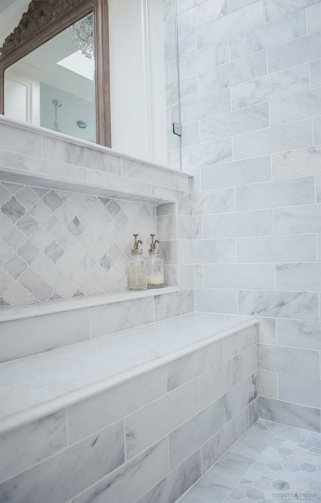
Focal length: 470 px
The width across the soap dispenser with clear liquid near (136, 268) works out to 0.07m.
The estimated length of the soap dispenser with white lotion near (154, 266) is 0.21m.
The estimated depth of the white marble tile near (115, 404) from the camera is 1.13m.
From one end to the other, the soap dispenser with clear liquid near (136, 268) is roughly 0.20m.
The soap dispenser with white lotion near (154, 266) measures 0.06m across.
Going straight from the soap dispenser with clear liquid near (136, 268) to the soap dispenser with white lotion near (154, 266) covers 0.11m.
